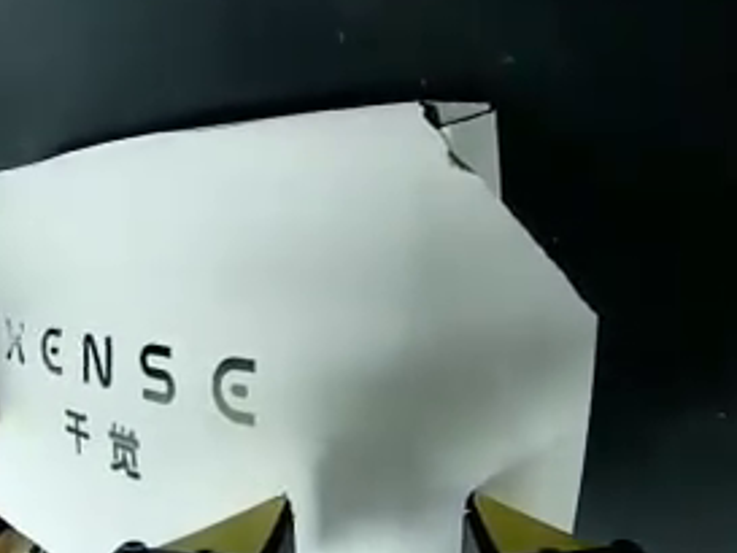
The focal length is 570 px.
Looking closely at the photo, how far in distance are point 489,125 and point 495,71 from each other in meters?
0.015

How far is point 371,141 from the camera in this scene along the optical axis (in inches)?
4.36

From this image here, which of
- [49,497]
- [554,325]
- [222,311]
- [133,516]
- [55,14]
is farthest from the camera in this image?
[55,14]

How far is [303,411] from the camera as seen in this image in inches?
4.65

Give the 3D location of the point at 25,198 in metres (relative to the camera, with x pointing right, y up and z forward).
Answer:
(-0.120, 0.029, 0.172)

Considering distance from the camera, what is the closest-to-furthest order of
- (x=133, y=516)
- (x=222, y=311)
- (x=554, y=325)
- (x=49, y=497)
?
(x=554, y=325) → (x=222, y=311) → (x=133, y=516) → (x=49, y=497)

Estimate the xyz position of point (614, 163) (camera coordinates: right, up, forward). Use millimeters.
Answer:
(58, 28, 125)

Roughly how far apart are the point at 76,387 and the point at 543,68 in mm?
157

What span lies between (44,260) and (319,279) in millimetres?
107

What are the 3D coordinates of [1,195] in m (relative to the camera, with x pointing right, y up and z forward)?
(-0.139, 0.032, 0.182)

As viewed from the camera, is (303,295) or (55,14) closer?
(303,295)

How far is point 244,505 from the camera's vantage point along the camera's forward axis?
0.127m

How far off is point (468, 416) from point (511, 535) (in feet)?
0.085

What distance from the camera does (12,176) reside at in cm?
17.8

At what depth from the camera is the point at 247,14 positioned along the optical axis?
155mm

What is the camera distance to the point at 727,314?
0.403 ft

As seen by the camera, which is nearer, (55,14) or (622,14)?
(622,14)

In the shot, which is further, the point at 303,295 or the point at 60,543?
the point at 60,543

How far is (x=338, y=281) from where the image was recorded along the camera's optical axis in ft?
0.375

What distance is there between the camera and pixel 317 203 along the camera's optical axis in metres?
0.117

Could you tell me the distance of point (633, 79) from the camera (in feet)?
0.379

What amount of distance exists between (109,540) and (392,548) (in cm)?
10.3

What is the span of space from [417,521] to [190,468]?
6.1 cm
